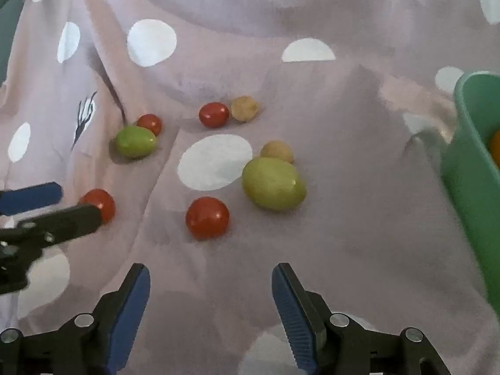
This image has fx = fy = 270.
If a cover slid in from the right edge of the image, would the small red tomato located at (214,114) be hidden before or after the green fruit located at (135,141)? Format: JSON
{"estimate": "before"}
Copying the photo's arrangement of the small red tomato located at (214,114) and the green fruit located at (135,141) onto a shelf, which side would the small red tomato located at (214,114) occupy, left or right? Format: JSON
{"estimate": "right"}
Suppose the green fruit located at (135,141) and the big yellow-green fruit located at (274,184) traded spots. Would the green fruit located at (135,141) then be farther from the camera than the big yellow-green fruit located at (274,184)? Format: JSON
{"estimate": "no"}
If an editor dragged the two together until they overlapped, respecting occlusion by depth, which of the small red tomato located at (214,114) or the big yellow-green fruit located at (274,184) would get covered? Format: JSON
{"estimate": "the small red tomato"}
